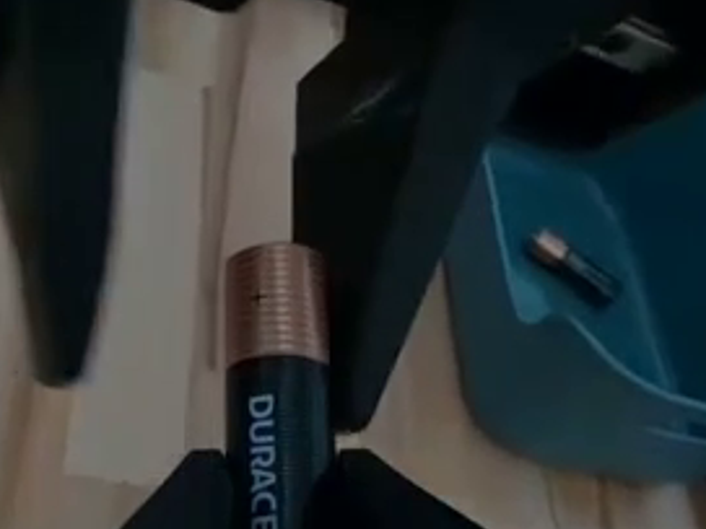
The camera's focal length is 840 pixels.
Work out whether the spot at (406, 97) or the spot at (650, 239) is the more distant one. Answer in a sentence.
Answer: I think the spot at (650, 239).
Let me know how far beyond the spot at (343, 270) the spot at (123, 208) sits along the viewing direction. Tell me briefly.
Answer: Something like 8.6 inches.
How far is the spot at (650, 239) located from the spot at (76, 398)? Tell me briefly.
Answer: About 12.4 inches.
